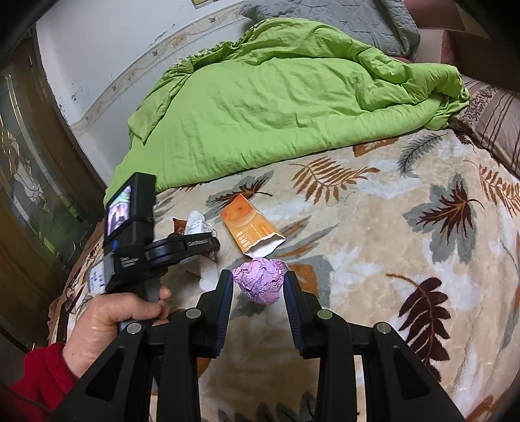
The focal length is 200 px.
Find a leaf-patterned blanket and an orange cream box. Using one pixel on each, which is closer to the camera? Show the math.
Leaf-patterned blanket: at (401, 232), depth ≈ 19.0 cm
Orange cream box: at (257, 238), depth ≈ 24.3 cm
Comparison: 19.0 < 24.3
Closer: leaf-patterned blanket
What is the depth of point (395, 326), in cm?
12.6
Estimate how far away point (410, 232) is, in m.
0.18
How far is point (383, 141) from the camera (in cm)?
34.5
